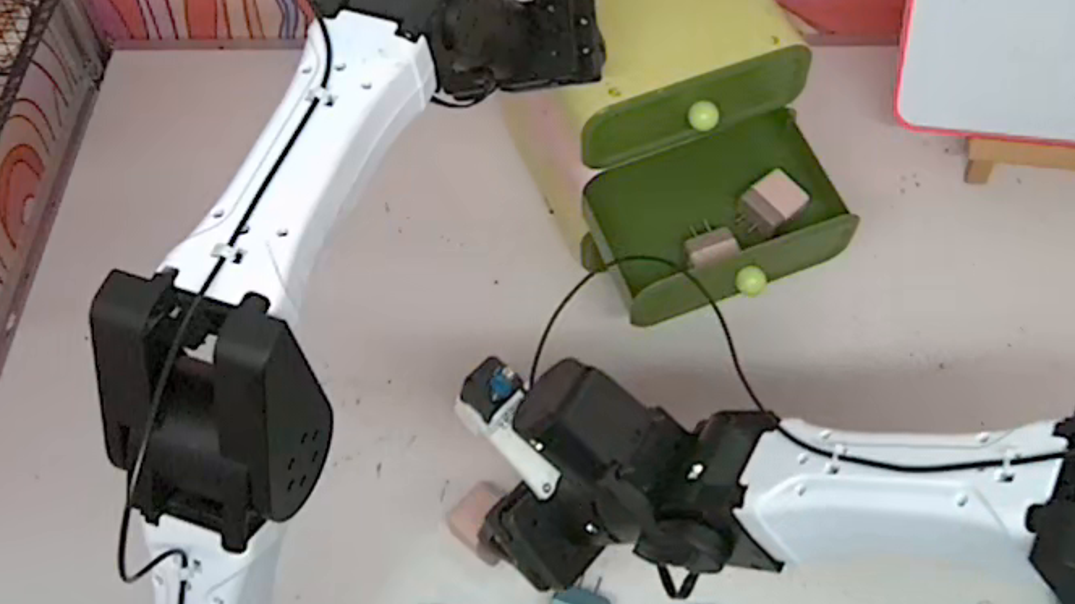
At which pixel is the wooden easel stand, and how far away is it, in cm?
(985, 157), 108.5 cm
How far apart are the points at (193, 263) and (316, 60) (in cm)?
12.7
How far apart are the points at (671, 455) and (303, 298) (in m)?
0.25
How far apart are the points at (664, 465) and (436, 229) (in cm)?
43.8
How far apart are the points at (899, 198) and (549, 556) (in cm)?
50.7
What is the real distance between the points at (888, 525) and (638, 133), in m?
0.40
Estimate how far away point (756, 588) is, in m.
0.88
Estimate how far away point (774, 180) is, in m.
0.99
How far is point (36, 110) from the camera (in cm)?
116.9
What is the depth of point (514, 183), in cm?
111.6
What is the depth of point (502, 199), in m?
1.10
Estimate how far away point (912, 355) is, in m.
0.99
